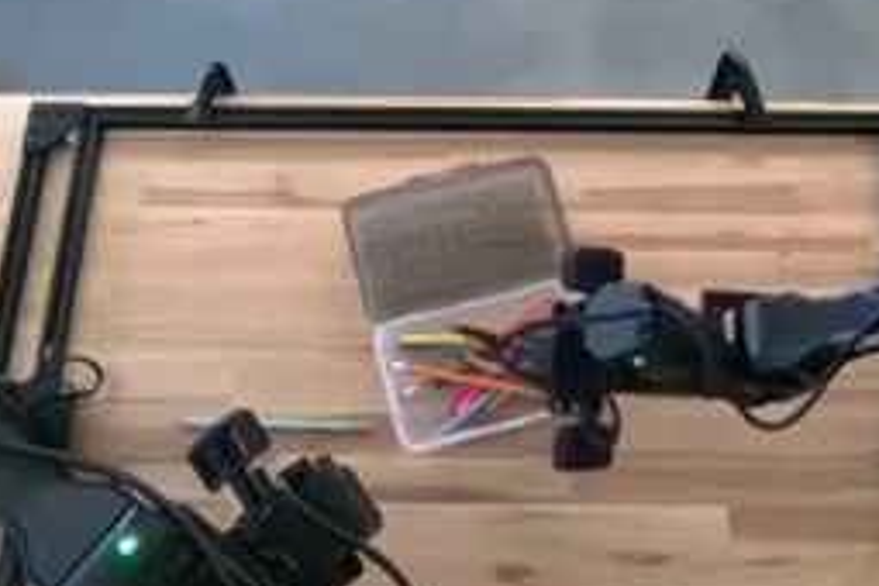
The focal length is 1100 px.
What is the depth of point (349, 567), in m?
0.686
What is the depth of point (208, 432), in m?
0.686
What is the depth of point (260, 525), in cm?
63.6
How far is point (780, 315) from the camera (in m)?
0.814
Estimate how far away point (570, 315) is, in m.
0.932
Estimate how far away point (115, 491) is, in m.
0.541
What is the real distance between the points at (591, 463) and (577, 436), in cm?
2.8
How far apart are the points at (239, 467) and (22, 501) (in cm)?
15.0
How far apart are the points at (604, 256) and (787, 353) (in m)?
0.194
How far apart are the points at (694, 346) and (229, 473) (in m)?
0.355
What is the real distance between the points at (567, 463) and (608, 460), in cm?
4.6
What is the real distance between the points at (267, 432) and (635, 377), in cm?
32.4
